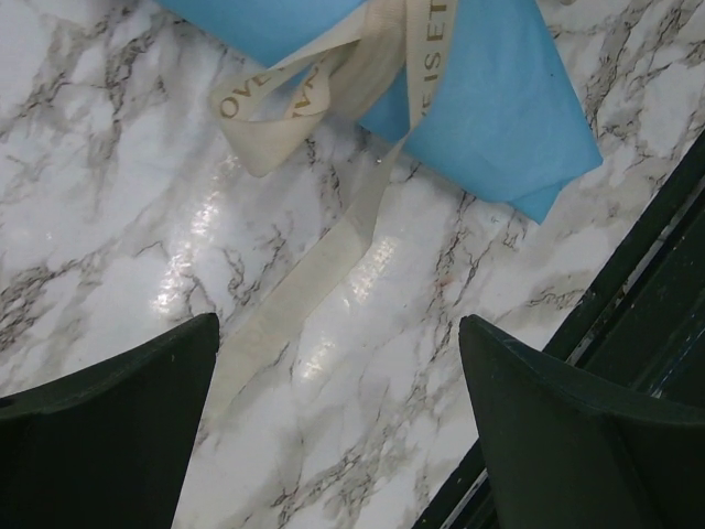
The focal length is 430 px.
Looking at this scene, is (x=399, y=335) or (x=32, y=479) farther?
(x=399, y=335)

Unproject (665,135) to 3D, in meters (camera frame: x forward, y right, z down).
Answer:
(0.271, 0.197, -0.086)

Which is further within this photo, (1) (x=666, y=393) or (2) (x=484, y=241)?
(1) (x=666, y=393)

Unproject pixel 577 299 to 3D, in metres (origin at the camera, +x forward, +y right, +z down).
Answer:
(0.291, 0.151, 0.020)

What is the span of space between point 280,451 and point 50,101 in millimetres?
243

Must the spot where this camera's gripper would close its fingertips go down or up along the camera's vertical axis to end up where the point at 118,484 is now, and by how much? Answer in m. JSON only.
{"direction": "down", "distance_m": 0.026}

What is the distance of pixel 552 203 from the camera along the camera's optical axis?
0.26 m

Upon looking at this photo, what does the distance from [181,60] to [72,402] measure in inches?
7.87

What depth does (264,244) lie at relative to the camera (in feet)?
0.82

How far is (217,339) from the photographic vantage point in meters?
0.15

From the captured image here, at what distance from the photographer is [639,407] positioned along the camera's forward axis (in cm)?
7.1

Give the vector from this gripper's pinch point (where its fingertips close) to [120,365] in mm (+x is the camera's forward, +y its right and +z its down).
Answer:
(-52, -47, 3)

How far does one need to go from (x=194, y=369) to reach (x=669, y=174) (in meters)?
0.31

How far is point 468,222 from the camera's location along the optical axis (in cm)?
26.6

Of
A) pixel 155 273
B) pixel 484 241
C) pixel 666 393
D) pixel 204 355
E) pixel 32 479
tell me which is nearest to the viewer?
pixel 32 479

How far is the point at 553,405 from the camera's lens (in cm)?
8.1

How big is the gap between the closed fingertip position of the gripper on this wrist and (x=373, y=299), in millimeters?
122

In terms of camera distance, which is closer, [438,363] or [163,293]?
[163,293]

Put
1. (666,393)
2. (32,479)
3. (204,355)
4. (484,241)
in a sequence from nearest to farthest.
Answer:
(32,479), (204,355), (484,241), (666,393)

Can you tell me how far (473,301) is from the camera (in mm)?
280

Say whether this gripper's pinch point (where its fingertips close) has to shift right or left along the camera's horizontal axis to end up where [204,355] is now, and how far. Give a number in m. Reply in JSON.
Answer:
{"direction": "left", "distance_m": 0.041}

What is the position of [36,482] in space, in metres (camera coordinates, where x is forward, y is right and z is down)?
(0.066, -0.049, 0.033)

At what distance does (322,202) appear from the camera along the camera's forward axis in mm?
250

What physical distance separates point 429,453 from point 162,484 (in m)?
0.23

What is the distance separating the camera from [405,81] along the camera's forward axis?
0.19 meters

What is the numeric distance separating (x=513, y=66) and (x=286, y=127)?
11.5 centimetres

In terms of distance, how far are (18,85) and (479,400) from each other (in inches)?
10.16
